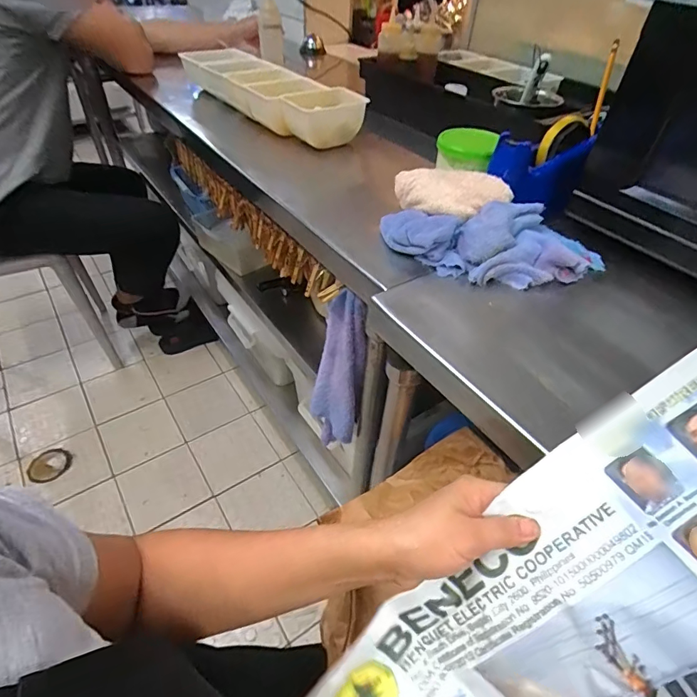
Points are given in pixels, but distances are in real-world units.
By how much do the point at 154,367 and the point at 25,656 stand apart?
153.2cm

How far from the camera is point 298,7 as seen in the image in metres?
1.323

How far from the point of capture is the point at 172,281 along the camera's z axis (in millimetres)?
1838

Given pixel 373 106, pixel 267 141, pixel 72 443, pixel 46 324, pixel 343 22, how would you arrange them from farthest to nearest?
pixel 46 324, pixel 343 22, pixel 72 443, pixel 373 106, pixel 267 141

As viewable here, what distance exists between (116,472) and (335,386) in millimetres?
906

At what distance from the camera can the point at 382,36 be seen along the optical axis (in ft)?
2.913

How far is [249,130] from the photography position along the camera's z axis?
0.870 metres

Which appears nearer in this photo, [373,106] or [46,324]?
[373,106]

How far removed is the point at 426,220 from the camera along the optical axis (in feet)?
1.699

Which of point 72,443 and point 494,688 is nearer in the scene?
point 494,688

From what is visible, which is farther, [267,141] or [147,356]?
[147,356]

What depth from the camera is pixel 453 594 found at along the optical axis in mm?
325

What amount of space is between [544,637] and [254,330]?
0.991 meters

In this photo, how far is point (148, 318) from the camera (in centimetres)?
163.1

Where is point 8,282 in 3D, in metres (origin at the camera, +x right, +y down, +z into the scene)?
(-1.371, -0.267, 1.779)

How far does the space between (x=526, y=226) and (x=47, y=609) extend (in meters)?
0.538

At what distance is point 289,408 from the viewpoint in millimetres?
1351

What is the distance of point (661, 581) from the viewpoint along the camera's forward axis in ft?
0.880

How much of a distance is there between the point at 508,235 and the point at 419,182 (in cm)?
14.5

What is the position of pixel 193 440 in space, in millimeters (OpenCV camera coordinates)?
(-479, 284, 1363)

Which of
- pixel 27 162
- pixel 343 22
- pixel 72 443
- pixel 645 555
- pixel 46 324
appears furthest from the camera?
pixel 46 324

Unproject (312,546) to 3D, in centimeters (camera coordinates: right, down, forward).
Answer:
(-2.6, 14.3, 31.8)

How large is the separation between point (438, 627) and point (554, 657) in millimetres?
78
